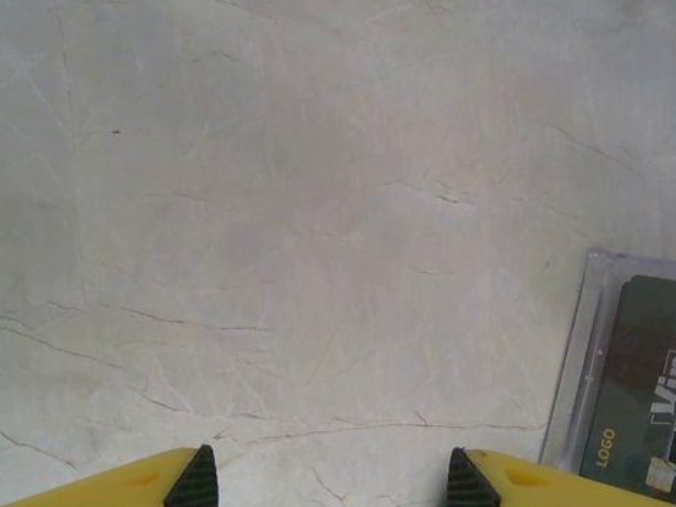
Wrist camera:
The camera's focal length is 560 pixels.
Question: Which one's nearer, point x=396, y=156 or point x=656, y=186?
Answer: Point x=396, y=156 is in front.

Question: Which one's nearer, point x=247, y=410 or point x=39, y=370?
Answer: Point x=39, y=370 is in front.

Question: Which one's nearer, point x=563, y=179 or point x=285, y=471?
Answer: Point x=285, y=471 is in front.

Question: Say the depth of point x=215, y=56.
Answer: 15.8 centimeters, roughly.

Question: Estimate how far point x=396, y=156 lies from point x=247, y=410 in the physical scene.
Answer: About 9.5 centimeters apart.

